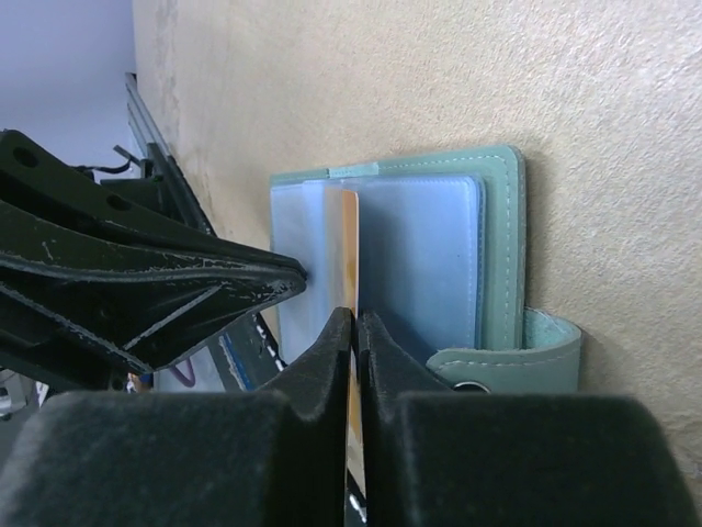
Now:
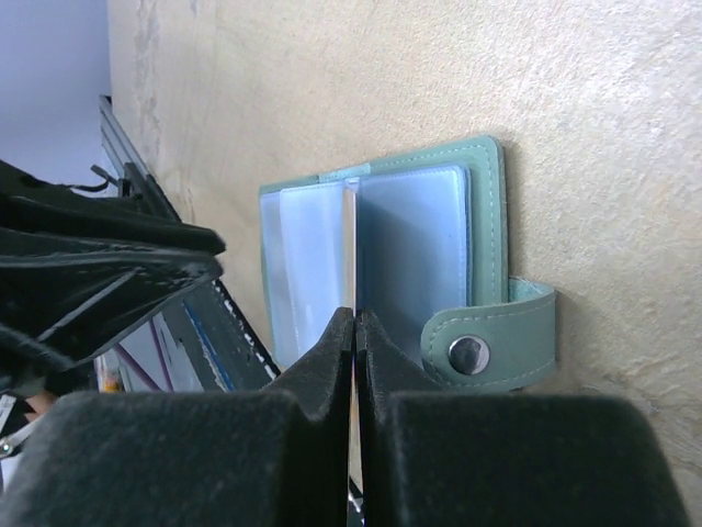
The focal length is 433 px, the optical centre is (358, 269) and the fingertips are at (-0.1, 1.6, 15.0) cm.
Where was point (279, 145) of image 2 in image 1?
[290, 132]
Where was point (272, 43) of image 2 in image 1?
[284, 19]
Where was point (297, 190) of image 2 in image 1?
[304, 185]
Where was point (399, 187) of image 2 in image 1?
[408, 192]
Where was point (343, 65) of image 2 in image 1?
[356, 45]
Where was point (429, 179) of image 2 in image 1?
[440, 188]
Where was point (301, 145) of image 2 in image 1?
[311, 133]
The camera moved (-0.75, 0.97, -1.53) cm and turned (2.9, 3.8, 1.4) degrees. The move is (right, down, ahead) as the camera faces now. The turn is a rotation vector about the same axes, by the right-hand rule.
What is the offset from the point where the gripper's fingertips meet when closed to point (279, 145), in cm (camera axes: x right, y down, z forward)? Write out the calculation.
In image 1: (290, 132)
Lens distortion: small
Corrected for the turn = (290, 132) rotated by (-2.9, -3.8, -1.4) degrees = (258, 156)
Shift in x = 258 - 279 = -21 px
Pixels from centre = 258 - 358 = -100 px
Depth = (focal length · move right - pixels from centre · move ahead) / shift = (433 · (-0.75) - (-100) · (-1.53)) / (-21) = (-324.75 - 153) / (-21) = -477.75 / (-21) = 22.8 cm
Right of the camera = (x - centre x) · depth / focal length = (279 - 358) · 22.8 / 433 = -4.2 cm
Down from the camera = (y - centre y) · depth / focal length = (145 - 269) · 22.8 / 433 = -6.5 cm
Offset = (right, down, depth) - fingertips = (-4.2, -6.5, 22.8) - (-0.1, 1.6, 15.0) = (-4.1, -8.1, 7.8) cm
Between the fingers? no
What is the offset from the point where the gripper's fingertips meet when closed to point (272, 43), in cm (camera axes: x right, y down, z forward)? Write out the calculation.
In image 1: (284, 19)
Lens distortion: small
Corrected for the turn = (284, 19) rotated by (-2.9, -3.8, -1.4) degrees = (251, 46)
Shift in x = 251 - 272 = -21 px
Pixels from centre = 251 - 358 = -107 px
Depth = (focal length · move right - pixels from centre · move ahead) / shift = (433 · (-0.75) - (-107) · (-1.53)) / (-21) = (-324.75 - 163.71) / (-21) = -488.46 / (-21) = 23.3 cm
Right of the camera ≈ -4.7 cm
Down from the camera ≈ -12.3 cm
Offset = (right, down, depth) - fingertips = (-4.7, -12.3, 23.3) - (-0.1, 1.6, 15.0) = (-4.6, -13.9, 8.3) cm
Between the fingers? no
